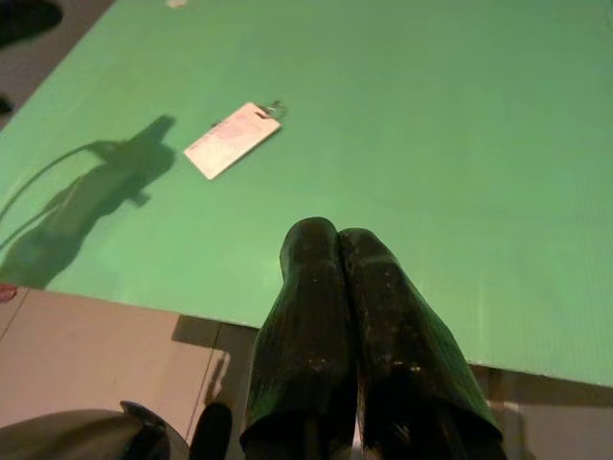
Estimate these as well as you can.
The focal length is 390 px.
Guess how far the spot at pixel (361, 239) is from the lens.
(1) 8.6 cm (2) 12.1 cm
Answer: (1)
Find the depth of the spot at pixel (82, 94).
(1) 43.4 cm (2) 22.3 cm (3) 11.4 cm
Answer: (1)
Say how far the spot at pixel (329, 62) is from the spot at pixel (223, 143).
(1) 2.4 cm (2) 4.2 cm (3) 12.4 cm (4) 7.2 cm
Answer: (3)
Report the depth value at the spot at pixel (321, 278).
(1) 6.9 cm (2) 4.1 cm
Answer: (1)
